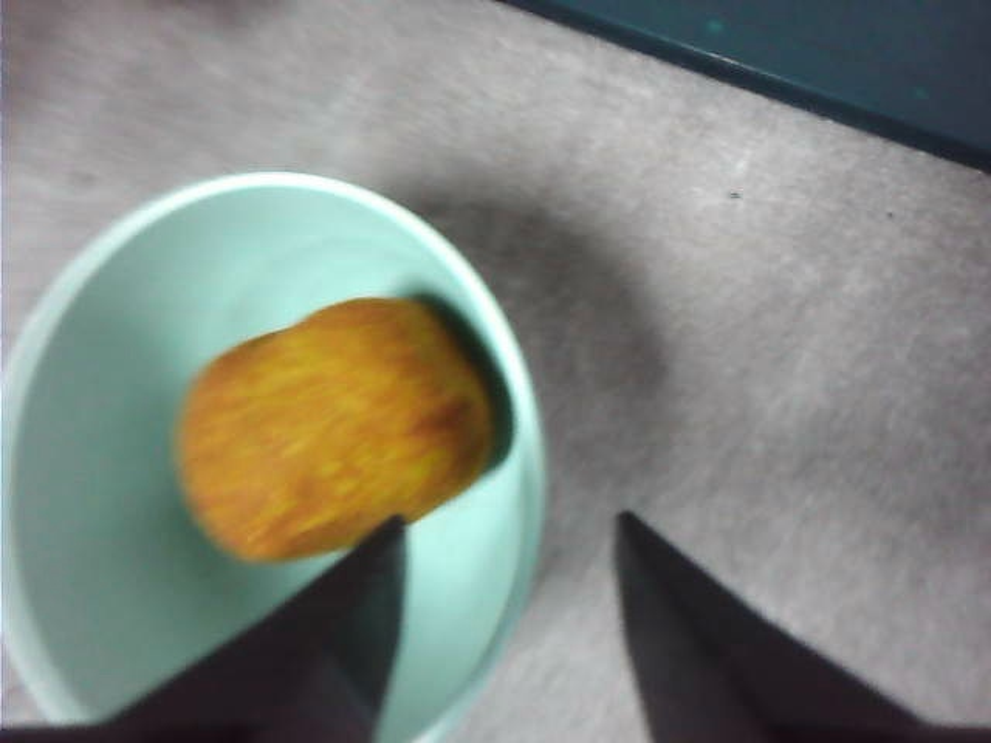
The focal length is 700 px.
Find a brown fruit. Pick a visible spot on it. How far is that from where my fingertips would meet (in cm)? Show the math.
Where the fingertips would meet: at (513, 537), depth ≈ 12.3 cm
Brown fruit: at (335, 426), depth ≈ 14.2 cm
Ahead = object depth − fingertip depth = 14.2 − 12.3 = 1.9 cm
Right of the fingertips ≈ -3.6 cm
Down from the fingertips ≈ -1.8 cm
Straight-line distance = √(ahead² + right² + down²) = √(1.9² + (-3.6)² + (-1.8)²) = 4.5 cm
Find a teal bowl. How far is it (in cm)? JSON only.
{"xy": [93, 465], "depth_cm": 15.7}
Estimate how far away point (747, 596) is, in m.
0.160
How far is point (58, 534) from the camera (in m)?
0.150
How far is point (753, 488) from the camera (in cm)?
16.2
